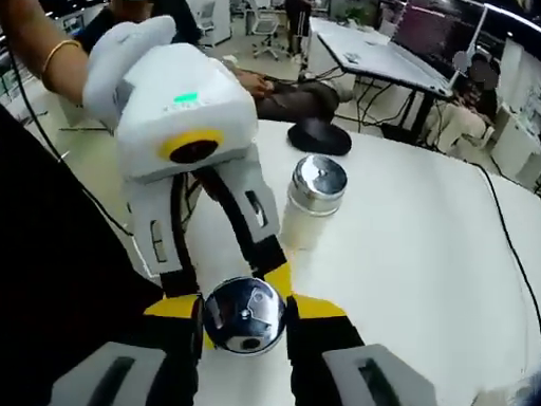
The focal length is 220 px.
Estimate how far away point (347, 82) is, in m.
1.485
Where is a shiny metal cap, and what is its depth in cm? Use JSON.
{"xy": [318, 177], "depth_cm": 16.2}
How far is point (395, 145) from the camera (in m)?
0.333
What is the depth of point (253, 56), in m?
3.072
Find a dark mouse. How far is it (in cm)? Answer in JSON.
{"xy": [312, 134], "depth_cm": 31.1}
